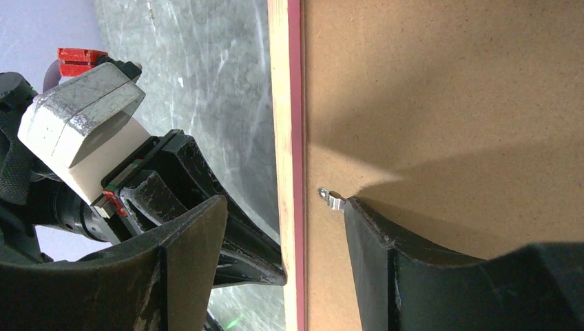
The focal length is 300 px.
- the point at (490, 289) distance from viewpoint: 0.043 meters
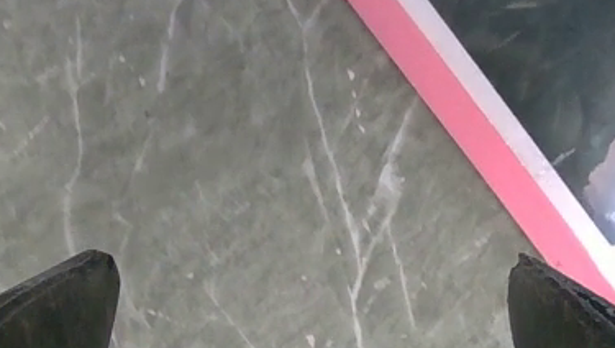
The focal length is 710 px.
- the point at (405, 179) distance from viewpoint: 0.386 meters
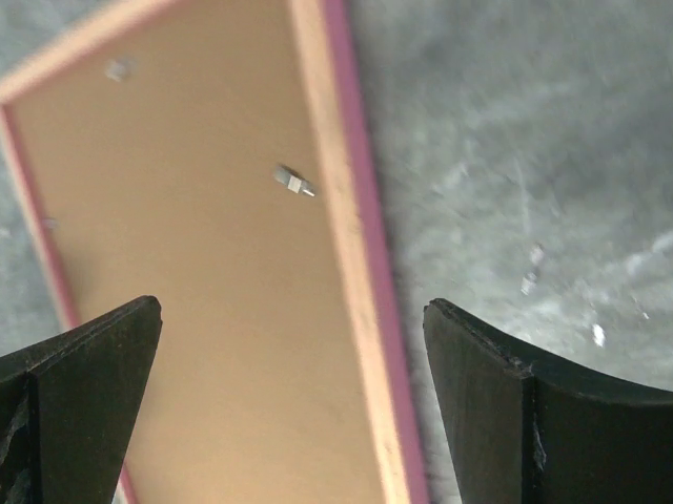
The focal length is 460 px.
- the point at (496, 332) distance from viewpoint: 0.111 meters
